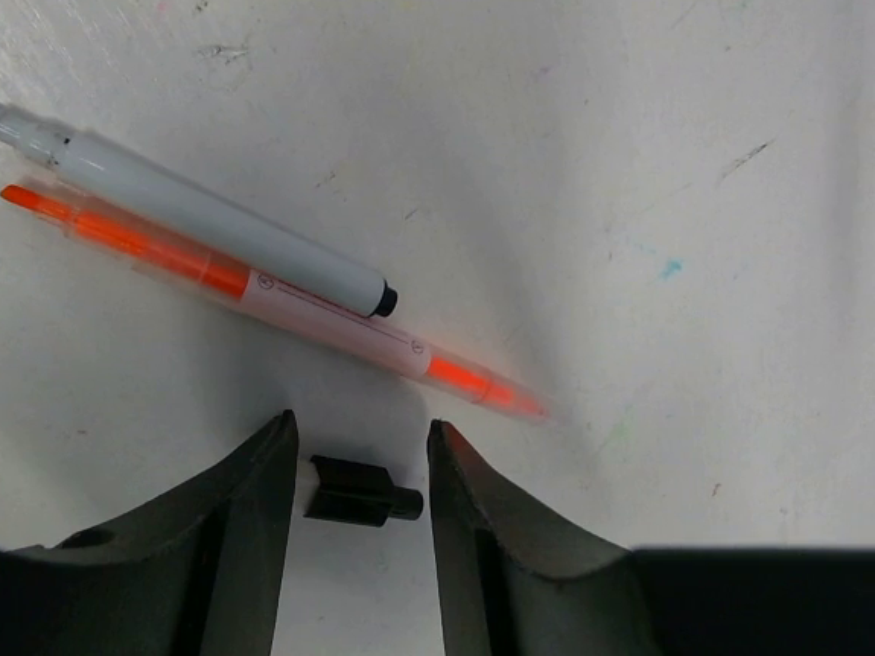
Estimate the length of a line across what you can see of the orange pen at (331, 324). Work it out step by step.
Actual size ≈ 14.4 cm
Opposite edges: (6, 188), (548, 415)
Size in the image = √((548 - 6)² + (415 - 188)²) = 588 px
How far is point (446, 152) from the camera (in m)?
0.130
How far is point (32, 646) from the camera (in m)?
0.045
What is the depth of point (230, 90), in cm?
11.2
